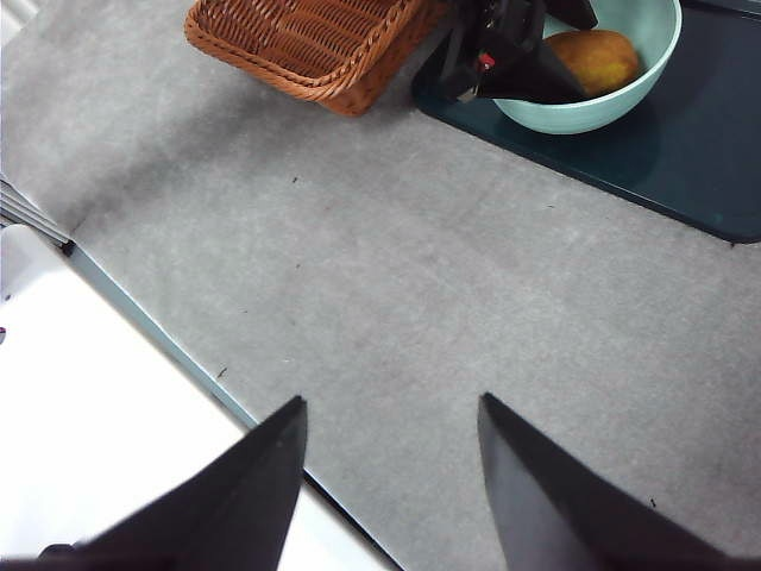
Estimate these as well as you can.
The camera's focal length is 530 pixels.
Given the wrist camera frame, should the end effector be moved up or down to point directly at the dark teal slab?
Up
Is the bowl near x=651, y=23 on the left or right of the gripper as seen in the photo?
Right
Tell me the horizontal and vertical moves to align the end effector with the basket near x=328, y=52.
2.1 inches to the left, 3.5 inches up
What lateral offset do the fingertips have to make up to be aligned with the dark teal slab?
7.0 inches to the right
Distance from the jaw tips to the dark teal slab along the approach axis?
9.1 inches
Report the depth value at the bowl.
13.0 inches
